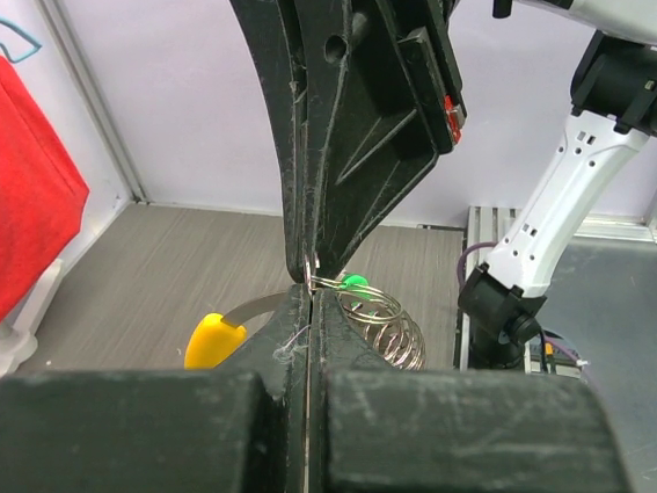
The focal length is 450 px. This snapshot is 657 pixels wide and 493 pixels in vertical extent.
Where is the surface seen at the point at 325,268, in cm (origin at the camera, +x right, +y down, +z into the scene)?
(-0.1, 0.7, 15.4)

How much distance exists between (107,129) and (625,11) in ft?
2.873

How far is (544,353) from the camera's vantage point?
1.957 ft

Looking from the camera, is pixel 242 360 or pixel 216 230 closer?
pixel 242 360

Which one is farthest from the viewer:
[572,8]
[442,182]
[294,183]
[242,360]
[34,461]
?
[442,182]

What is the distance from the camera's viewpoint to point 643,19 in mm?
335

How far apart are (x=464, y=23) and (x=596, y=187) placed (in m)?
0.315

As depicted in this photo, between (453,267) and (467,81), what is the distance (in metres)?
0.286

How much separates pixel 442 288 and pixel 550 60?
358 millimetres

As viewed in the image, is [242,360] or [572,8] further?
[572,8]

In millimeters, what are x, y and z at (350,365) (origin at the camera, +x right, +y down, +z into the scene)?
(4, 22, 84)

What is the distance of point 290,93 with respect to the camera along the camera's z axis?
0.159 m

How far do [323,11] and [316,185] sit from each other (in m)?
0.056

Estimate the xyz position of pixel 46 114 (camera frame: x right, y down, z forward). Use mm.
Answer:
(-499, -234, 780)

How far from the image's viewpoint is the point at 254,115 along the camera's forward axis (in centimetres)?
81.0

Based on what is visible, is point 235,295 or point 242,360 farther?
point 235,295

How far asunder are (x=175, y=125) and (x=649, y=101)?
0.749 m

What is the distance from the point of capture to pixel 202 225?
890mm

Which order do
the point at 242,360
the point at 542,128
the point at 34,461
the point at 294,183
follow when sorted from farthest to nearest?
the point at 542,128, the point at 294,183, the point at 242,360, the point at 34,461

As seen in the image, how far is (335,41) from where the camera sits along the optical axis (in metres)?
0.148

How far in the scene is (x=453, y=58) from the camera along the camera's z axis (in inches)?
7.03

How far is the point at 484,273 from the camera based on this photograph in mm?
528

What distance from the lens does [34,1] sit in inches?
28.71
